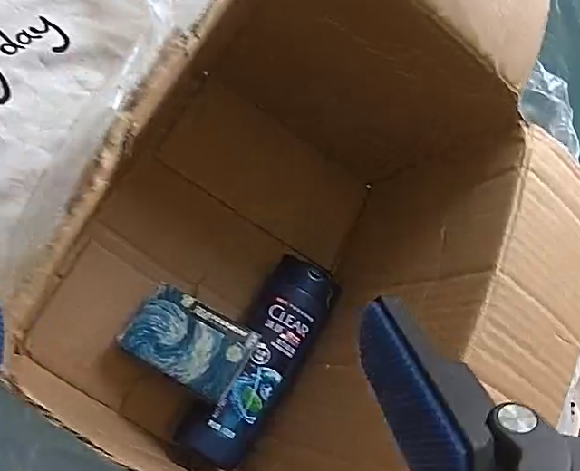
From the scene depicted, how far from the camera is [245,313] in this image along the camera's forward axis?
349 millimetres

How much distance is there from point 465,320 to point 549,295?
5.5cm

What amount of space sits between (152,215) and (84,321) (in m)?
0.078

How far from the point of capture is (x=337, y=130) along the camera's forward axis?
0.372 m

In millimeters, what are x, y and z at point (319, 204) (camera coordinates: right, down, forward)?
(21, -21, 389)

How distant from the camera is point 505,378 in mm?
237

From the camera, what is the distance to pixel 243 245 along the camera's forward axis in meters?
0.357

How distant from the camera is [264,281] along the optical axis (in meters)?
0.360

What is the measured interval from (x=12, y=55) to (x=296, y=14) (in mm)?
182

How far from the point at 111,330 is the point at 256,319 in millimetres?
85

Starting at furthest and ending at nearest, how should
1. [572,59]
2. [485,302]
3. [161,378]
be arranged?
[572,59], [161,378], [485,302]

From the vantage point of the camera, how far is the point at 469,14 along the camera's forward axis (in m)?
0.272

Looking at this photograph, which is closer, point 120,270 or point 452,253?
point 452,253

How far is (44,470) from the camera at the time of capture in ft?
0.890

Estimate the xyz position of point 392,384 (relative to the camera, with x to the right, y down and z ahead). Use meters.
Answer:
(0.021, 0.030, 0.107)

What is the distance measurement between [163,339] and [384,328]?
0.657ft

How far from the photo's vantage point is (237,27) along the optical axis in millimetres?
306

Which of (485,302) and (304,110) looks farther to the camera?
(304,110)

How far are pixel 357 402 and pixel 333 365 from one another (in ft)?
0.143

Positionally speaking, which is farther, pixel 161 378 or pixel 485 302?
pixel 161 378

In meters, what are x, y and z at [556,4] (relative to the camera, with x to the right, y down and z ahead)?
(0.246, -0.189, 0.422)

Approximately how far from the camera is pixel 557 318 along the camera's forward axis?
10.30 inches

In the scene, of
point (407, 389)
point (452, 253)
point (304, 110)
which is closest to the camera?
point (407, 389)
